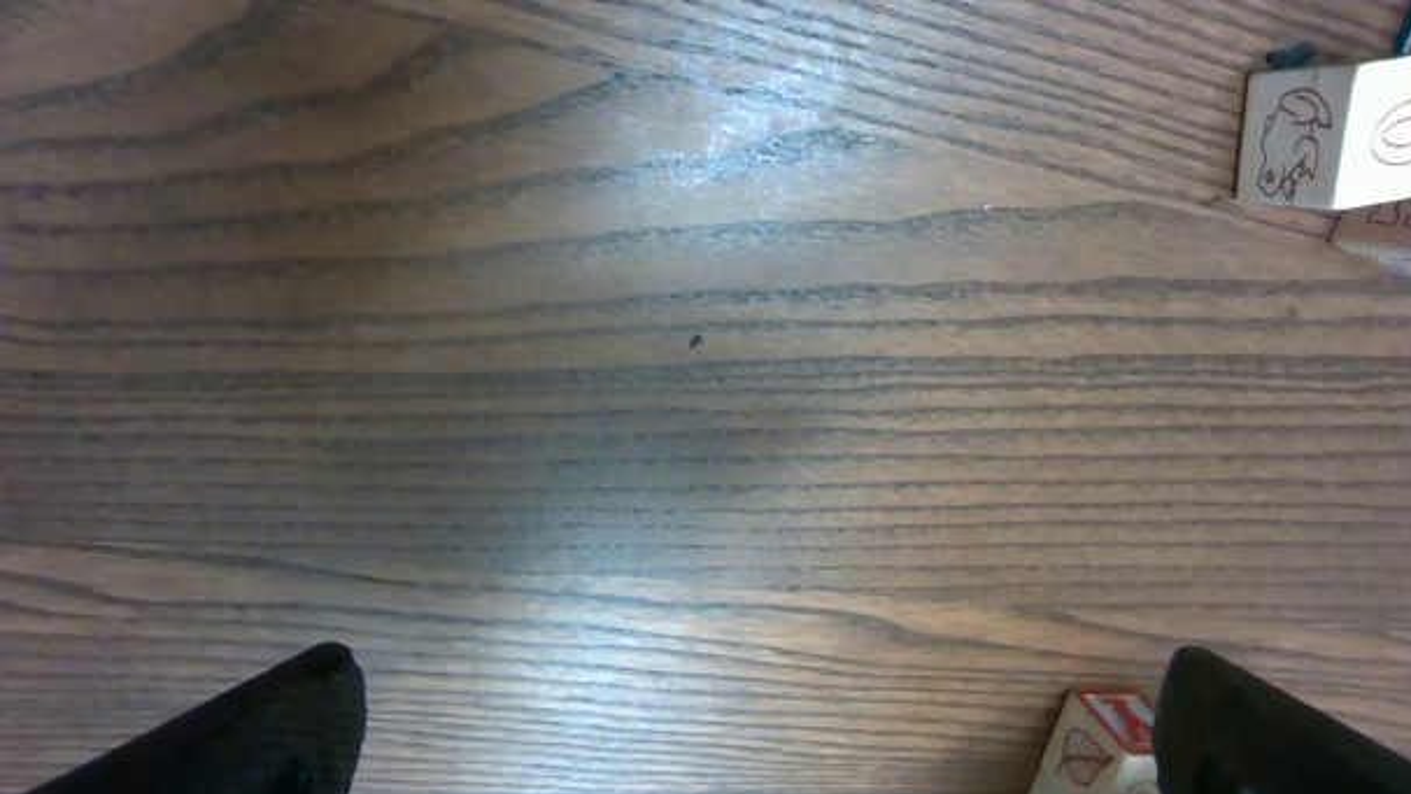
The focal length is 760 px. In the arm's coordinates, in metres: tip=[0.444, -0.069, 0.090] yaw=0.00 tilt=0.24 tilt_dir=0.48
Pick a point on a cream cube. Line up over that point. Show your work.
Cream cube: pixel (1353, 126)
Going straight down, the gripper lands at: (658, 428)
Offset right in the picture ≈ 0.148 m
Offset up in the picture ≈ 0.070 m
Picture right, in the arm's axes = (cos(yaw), sin(yaw)) = (cos(0.00), sin(0.00)) = (1.000, 0.000)
Picture up, in the arm's axes = (-sin(yaw), cos(yaw)) = (0.000, 1.000)
Move = offset right × picture right + offset up × picture up = 0.148 × (1.000, 0.000) + 0.070 × (0.000, 1.000) = (0.148, 0.070) m
New position = tip + move = (0.444, -0.069) + (0.148, 0.070) = (0.592, 0.001) m
Distance to move = √(0.148² + 0.070²) = 0.164 m
Lined up already (within 0.02 m)? 0.164 ≥ 0.02, so no
